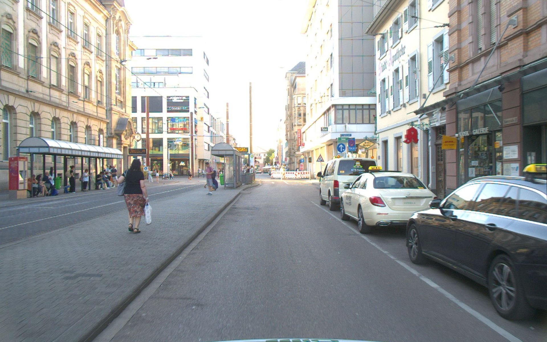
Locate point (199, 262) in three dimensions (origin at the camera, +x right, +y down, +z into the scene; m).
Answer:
(-1.31, 1.50, 7.69)

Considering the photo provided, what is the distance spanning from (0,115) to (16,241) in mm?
23082

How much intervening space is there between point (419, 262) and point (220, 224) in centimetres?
650

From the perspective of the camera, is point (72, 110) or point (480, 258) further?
point (72, 110)

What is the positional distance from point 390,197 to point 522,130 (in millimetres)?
5085

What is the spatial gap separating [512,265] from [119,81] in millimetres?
53225

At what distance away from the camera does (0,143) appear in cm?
2885

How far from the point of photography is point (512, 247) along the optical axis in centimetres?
476

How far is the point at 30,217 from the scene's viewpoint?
14.4 metres

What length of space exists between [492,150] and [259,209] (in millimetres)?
9056

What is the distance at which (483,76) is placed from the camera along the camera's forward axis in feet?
50.0

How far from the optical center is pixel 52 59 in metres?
36.6

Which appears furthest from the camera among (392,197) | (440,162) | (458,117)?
(440,162)

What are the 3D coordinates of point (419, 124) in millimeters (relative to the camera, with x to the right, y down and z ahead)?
(6311, -1854, 20482)

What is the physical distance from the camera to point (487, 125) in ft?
49.2

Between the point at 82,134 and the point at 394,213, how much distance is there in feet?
124

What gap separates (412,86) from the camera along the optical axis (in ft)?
76.7

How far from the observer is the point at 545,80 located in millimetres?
11833

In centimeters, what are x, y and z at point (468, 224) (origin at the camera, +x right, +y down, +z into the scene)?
(250, 70, 604)

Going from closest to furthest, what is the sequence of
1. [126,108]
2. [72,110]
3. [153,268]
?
[153,268] → [72,110] → [126,108]

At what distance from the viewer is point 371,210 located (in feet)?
35.5

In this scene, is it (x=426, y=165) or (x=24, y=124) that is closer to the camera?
(x=426, y=165)

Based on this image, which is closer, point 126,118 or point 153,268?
point 153,268
